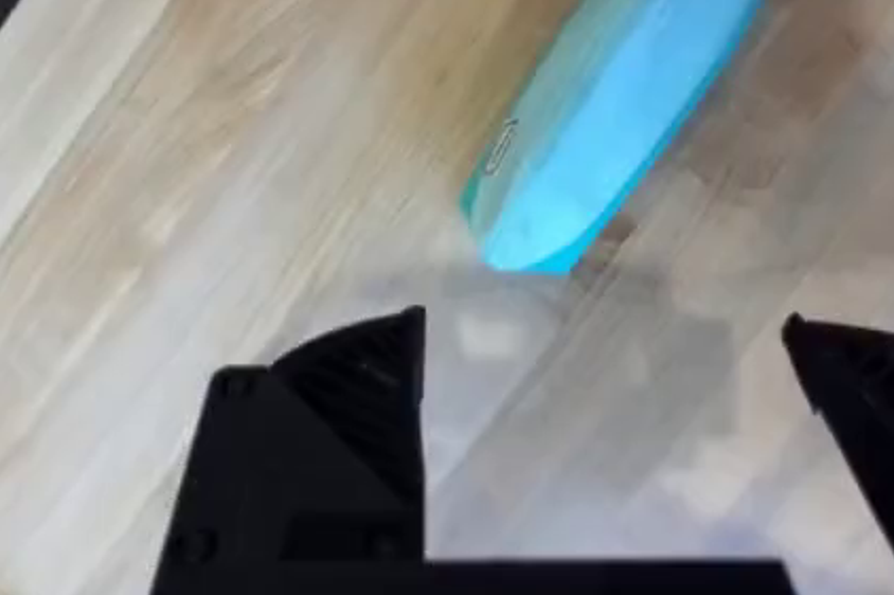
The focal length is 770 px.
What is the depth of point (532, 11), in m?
0.464
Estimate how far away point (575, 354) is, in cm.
45.3
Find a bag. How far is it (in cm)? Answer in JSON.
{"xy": [626, 87], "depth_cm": 37.4}
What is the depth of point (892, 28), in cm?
43.7
